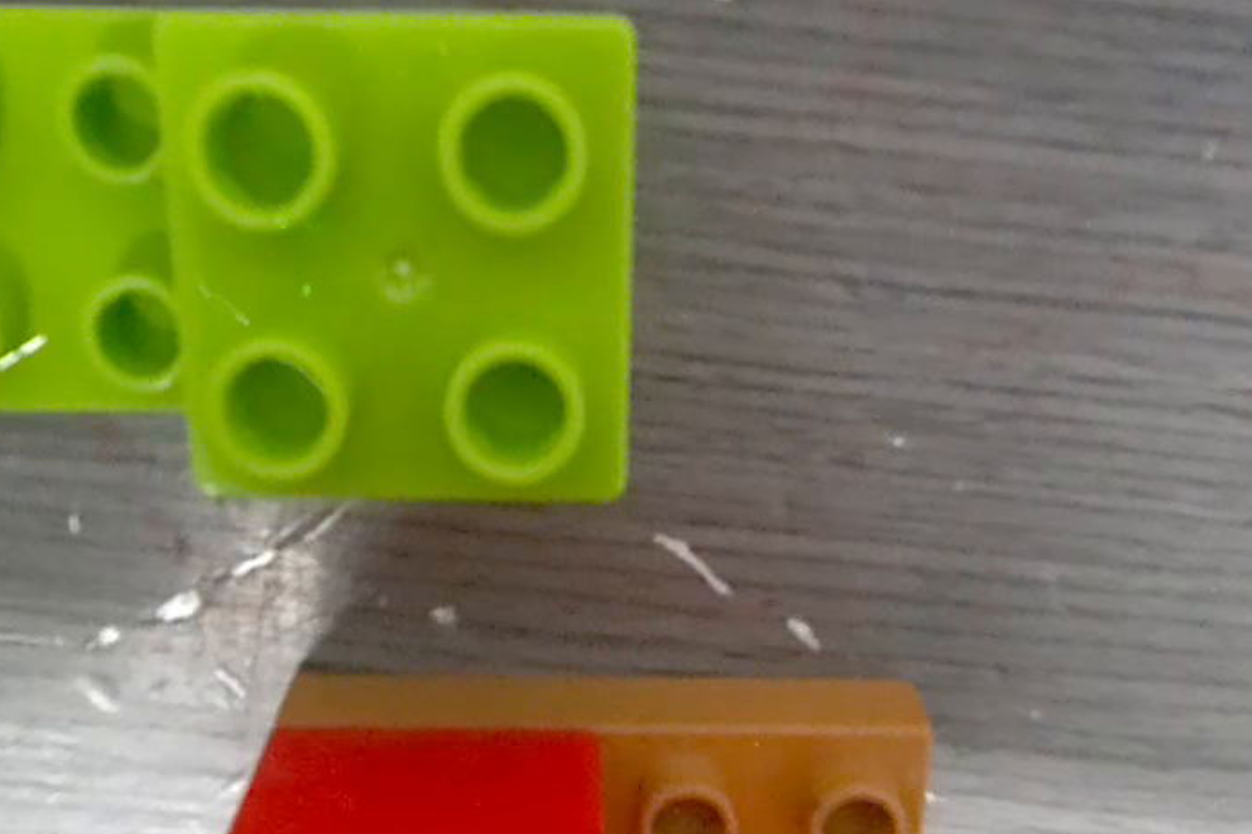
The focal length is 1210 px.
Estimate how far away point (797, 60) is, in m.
0.103
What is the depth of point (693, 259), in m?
0.108
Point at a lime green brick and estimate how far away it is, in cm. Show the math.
Position in the image: (398, 164)
Edges: (173, 254), (630, 259)
Apparent span = sqrt((630 - 173)**2 + (259 - 254)**2) = 457 px
Real span ~ 3.0 cm
Distance from the camera = focal length * real span / apparent span = 1210 * 3.0 / 457 = 7.9 cm
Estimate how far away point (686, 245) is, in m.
0.108
